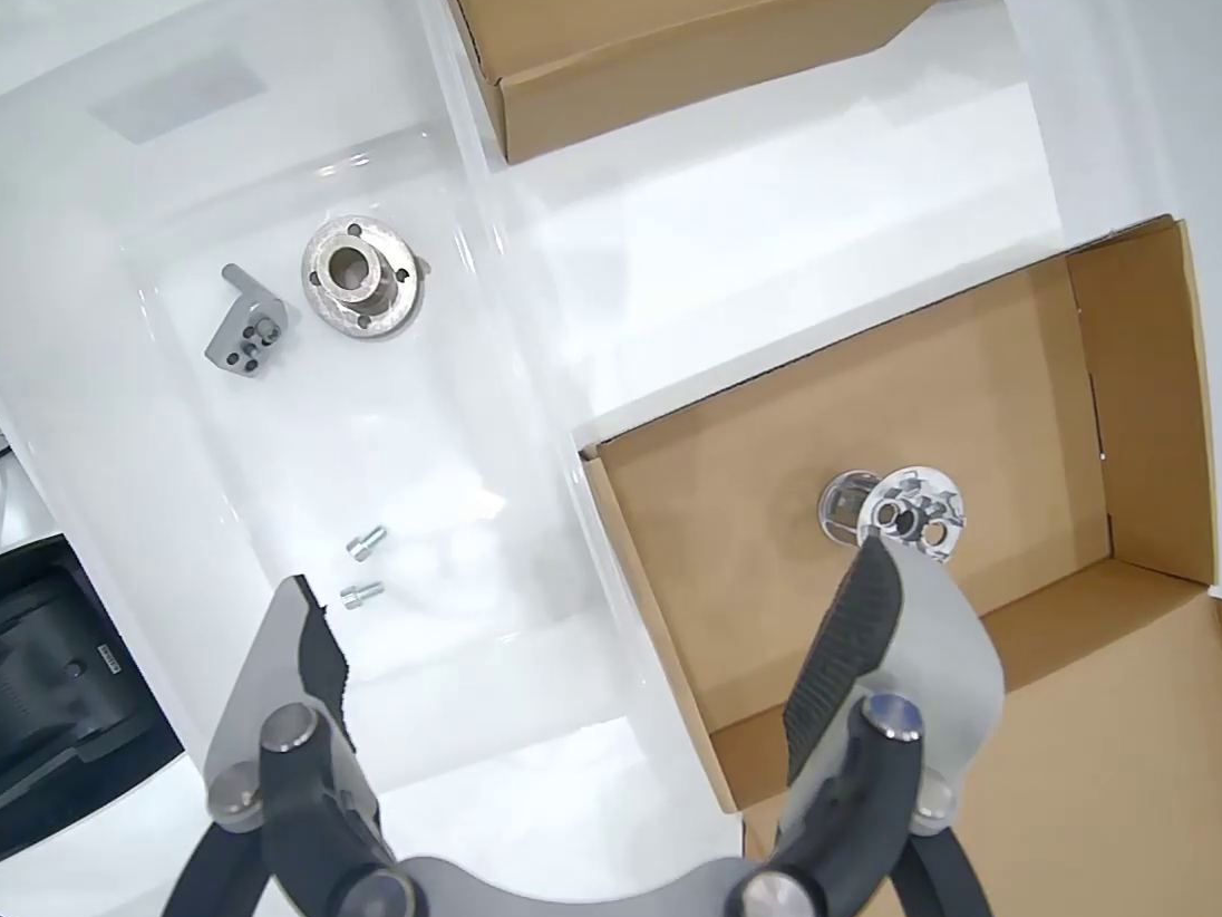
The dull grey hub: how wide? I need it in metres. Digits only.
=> 0.061
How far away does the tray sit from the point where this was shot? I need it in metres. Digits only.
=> 0.254
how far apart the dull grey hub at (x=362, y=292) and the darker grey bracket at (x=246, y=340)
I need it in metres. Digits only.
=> 0.064
